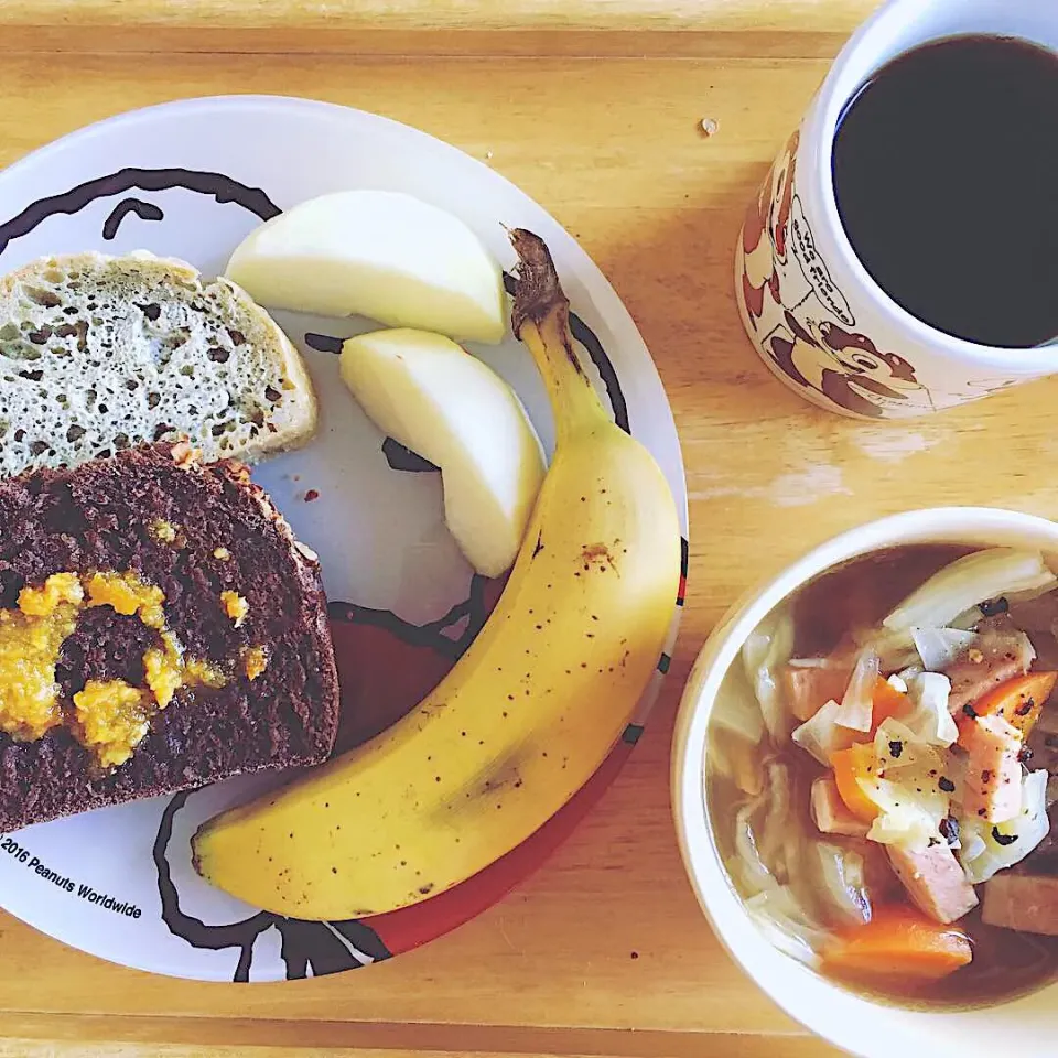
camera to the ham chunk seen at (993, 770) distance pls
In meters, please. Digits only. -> 0.387
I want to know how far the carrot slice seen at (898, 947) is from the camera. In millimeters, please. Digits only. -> 398
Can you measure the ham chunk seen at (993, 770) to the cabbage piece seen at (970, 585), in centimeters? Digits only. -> 4.2
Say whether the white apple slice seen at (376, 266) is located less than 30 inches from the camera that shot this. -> Yes
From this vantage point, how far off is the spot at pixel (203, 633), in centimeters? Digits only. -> 42.1
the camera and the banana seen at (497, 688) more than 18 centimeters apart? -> Yes
